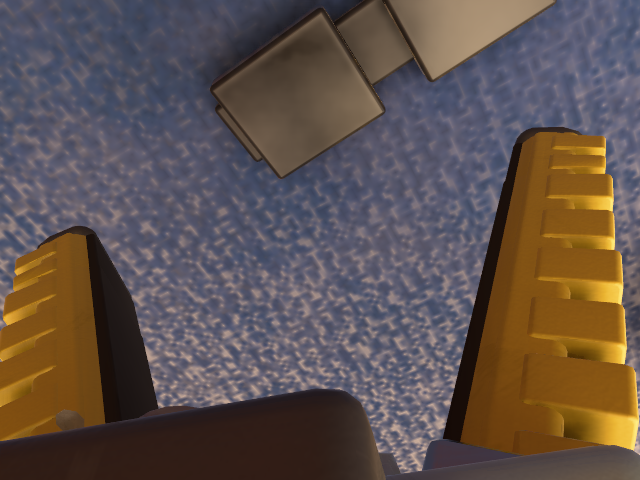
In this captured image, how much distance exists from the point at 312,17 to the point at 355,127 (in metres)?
0.04

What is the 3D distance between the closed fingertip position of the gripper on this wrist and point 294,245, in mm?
105

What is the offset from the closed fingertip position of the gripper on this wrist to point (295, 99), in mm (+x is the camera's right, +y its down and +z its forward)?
(-5, -47, 53)

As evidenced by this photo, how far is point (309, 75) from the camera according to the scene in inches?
7.53

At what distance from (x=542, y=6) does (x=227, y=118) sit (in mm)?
119

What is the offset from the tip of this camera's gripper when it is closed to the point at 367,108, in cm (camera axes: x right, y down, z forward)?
(2.1, -4.5, 5.6)

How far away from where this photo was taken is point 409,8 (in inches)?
7.12

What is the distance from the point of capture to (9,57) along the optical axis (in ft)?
0.65

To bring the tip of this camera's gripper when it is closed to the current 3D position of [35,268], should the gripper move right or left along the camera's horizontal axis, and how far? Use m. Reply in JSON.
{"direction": "left", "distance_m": 0.063}

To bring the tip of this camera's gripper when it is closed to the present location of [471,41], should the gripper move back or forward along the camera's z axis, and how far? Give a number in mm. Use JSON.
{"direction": "forward", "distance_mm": 45}

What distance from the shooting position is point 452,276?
26.1 centimetres

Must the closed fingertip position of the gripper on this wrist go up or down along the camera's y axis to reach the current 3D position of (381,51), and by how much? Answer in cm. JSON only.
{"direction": "up", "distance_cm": 6.5}

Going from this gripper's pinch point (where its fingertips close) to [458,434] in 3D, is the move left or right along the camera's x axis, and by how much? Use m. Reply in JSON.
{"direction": "right", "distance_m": 0.021}

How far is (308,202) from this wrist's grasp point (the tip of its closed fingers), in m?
0.09

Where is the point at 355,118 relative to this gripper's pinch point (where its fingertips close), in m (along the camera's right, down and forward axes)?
(0.017, -0.042, 0.058)

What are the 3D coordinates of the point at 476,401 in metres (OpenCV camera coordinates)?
(0.021, 0.021, 0.071)

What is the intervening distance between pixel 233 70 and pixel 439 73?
0.07 meters

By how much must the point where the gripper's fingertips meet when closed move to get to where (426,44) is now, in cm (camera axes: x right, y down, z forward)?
(4.1, -6.5, 4.5)

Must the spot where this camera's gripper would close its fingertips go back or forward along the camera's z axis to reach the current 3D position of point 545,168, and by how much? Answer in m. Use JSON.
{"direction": "back", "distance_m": 0.032}

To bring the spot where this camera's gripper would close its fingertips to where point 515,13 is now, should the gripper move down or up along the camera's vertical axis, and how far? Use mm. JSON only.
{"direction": "up", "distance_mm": 74}
